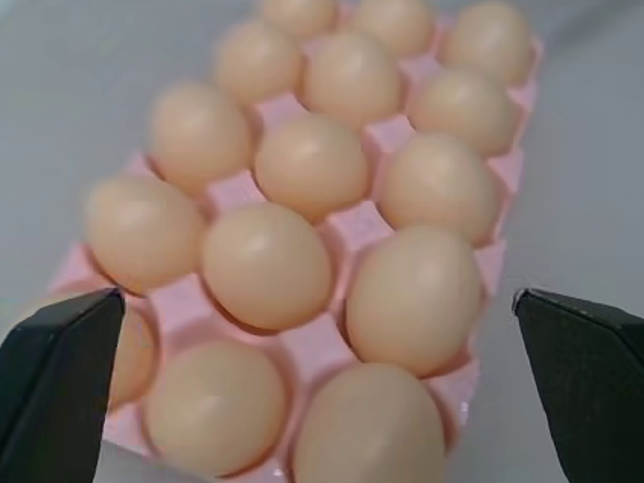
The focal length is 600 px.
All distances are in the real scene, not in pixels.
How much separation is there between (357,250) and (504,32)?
0.415 feet

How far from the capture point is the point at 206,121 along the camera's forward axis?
21.0cm

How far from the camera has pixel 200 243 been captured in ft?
0.621

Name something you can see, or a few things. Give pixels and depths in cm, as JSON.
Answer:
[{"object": "corner egg", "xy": [369, 451], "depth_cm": 14.1}]

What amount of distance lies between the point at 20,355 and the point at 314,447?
95 mm

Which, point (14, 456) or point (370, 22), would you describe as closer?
point (14, 456)

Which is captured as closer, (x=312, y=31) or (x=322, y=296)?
(x=322, y=296)

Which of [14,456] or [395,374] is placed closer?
[14,456]

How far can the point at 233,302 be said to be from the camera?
0.565 feet

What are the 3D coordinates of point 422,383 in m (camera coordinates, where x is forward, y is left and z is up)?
(0.166, -0.027, -0.039)

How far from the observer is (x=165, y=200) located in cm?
19.1

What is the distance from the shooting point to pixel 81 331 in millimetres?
78

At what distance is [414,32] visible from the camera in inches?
10.38

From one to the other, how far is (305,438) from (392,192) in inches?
3.33

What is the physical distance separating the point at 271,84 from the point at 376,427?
14.5 cm

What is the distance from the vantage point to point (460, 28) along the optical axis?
0.260m

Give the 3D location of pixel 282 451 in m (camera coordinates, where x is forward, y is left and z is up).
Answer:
(0.156, 0.010, -0.056)

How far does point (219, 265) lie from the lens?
17.2cm
